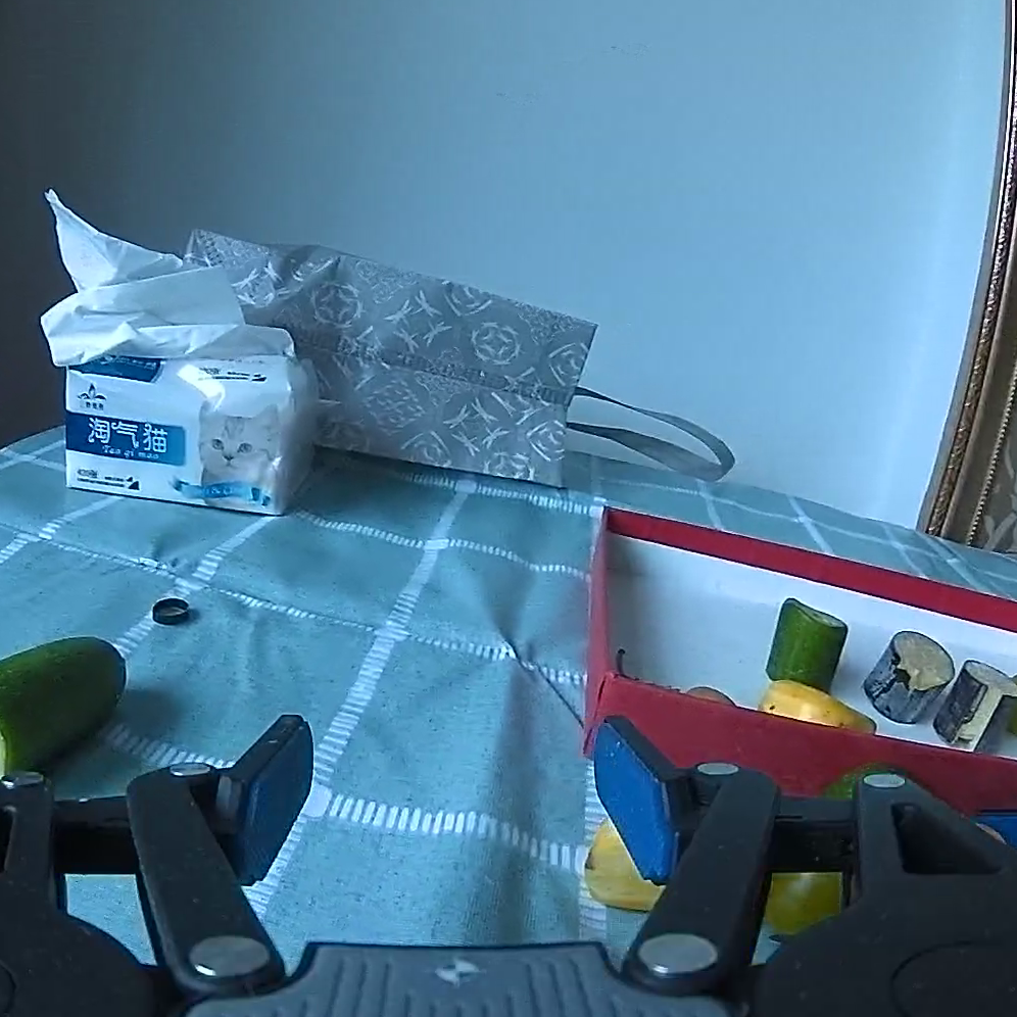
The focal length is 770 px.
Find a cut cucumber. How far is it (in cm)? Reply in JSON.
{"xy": [35, 705], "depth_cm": 19.3}
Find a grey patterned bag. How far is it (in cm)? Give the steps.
Pixel: (438, 373)
Edge pixels: (431, 465), (477, 289)
Size in pixels = √((477 - 431)² + (465 - 289)²) = 182 px
True size ≈ 12.2 cm
Depth = focal length · true size / size in pixels = 770 · 12.2 / 182 = 51.6 cm
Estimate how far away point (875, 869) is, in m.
0.070
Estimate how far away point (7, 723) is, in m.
0.181
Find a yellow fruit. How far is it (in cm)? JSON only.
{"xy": [812, 709], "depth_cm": 25.6}
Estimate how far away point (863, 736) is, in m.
0.229
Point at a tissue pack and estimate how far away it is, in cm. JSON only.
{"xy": [194, 428], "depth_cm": 38.1}
